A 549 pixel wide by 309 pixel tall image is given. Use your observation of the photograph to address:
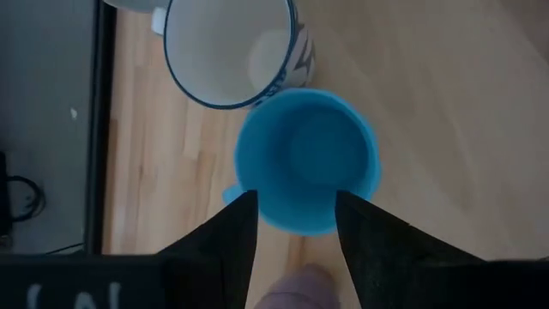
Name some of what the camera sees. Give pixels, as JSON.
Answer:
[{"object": "blue mug", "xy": [306, 160]}]

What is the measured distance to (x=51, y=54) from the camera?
0.386m

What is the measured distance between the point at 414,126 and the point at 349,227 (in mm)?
158

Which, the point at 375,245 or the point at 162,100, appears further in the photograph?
the point at 162,100

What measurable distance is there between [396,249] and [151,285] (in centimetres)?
5.3

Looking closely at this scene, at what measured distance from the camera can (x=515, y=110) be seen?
0.648ft

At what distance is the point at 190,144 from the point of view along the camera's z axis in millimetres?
344

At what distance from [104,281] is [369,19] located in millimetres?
248

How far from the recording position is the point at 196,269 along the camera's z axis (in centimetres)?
4.6

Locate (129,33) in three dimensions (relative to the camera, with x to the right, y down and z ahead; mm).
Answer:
(-189, -158, 352)

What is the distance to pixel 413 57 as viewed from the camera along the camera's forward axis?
8.47 inches

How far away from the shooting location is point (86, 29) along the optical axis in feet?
1.193

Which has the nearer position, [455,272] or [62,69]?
[455,272]

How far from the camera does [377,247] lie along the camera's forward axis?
73 millimetres

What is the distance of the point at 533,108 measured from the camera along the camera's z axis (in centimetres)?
19.5

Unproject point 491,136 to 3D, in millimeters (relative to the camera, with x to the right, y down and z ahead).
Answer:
(159, -15, 202)

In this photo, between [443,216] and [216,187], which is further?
[216,187]

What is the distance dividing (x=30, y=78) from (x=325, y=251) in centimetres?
47.9
